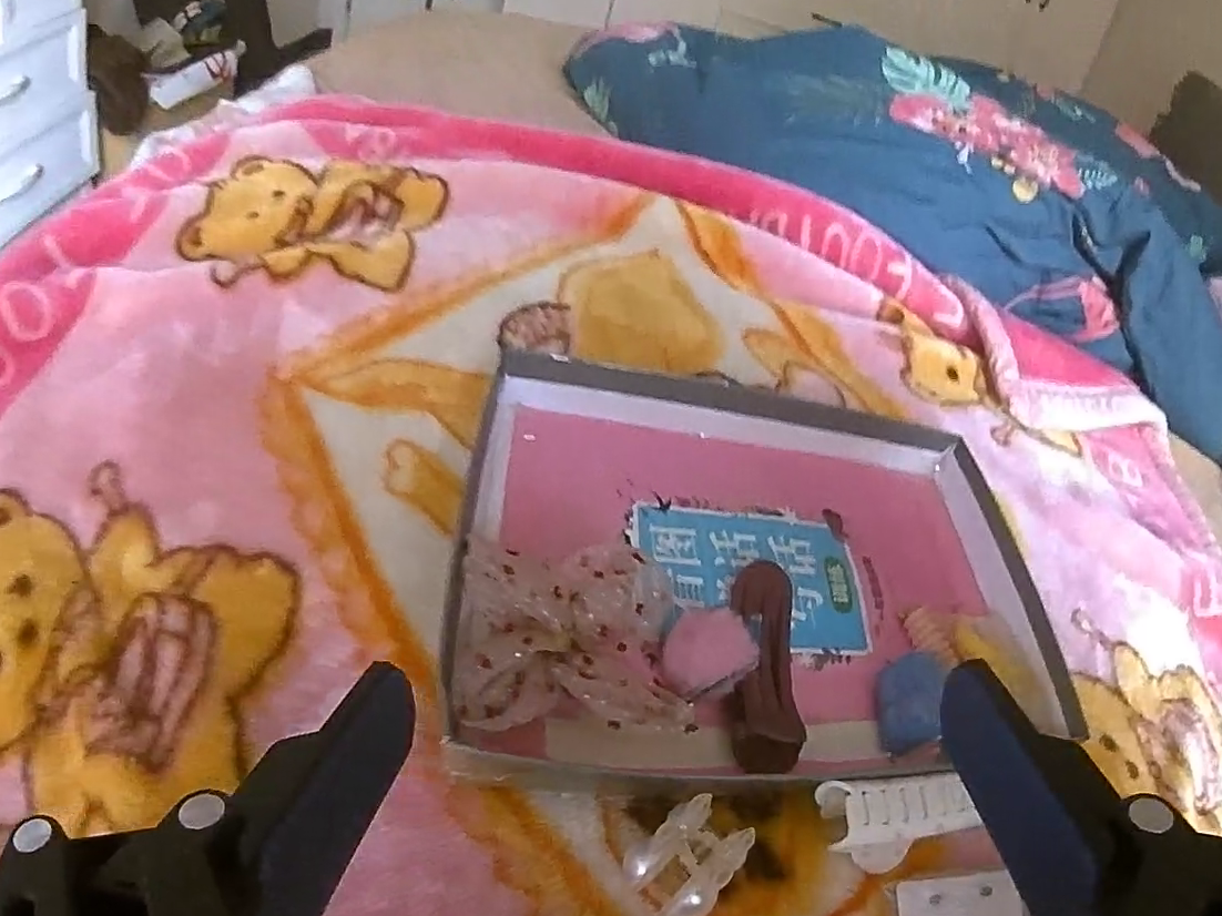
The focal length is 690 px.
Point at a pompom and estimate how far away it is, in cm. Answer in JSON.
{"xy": [709, 653], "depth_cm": 27.6}
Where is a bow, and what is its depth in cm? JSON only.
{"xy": [553, 637], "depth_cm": 26.3}
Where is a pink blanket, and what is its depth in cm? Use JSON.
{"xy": [154, 470], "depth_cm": 27.8}
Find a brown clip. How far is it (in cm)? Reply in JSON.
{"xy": [766, 670], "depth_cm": 30.5}
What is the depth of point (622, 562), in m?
0.285
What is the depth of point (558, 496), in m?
0.352
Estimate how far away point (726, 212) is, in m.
0.592
